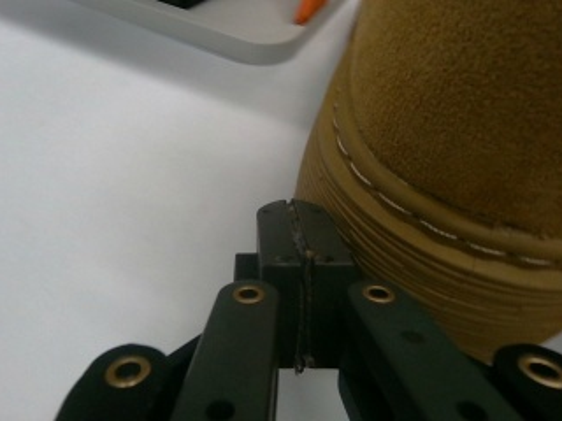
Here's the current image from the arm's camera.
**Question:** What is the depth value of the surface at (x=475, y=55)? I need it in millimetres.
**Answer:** 73 mm

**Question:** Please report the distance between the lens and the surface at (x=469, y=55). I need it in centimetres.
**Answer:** 7.4 cm

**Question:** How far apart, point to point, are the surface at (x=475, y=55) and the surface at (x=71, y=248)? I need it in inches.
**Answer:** 4.9 in

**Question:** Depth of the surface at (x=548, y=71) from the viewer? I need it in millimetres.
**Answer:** 69 mm

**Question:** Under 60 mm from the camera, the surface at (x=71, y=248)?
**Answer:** no

